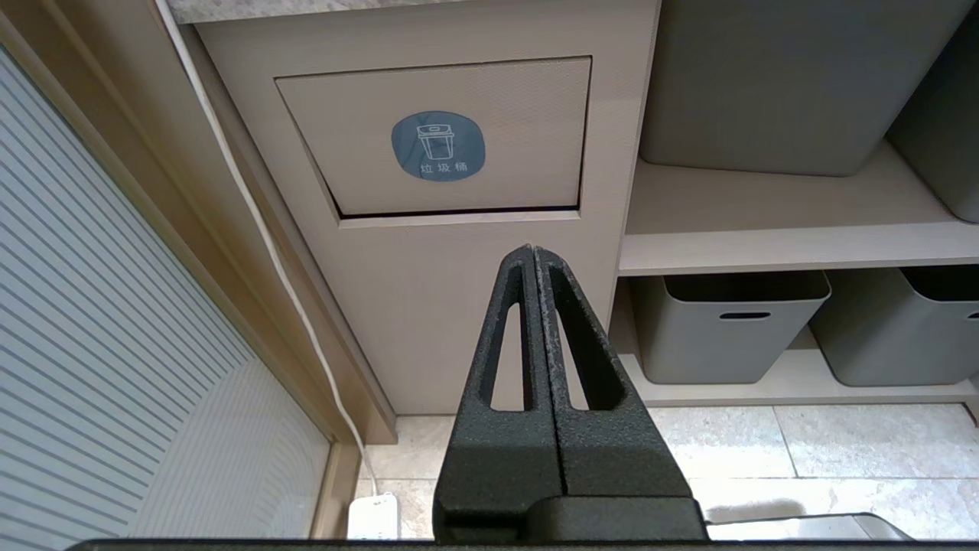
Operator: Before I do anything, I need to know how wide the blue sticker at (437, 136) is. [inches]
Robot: 3.9 in.
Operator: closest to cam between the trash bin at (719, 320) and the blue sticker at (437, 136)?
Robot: The blue sticker.
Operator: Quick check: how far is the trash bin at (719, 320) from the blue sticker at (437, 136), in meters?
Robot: 0.574 m.
